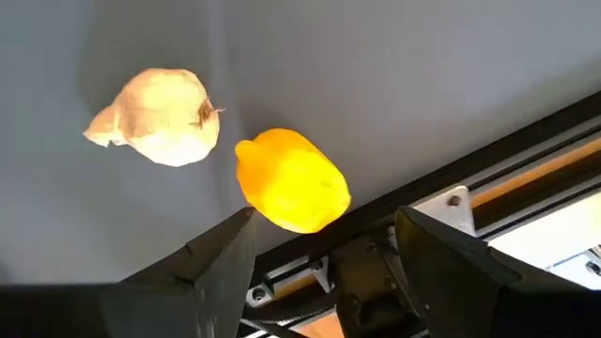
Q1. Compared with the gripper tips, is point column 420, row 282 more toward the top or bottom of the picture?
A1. bottom

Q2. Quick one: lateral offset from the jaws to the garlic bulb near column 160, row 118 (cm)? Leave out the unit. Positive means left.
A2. 6.7

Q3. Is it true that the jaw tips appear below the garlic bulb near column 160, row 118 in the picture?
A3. yes

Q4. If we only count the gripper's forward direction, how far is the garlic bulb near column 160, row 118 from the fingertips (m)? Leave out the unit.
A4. 0.025

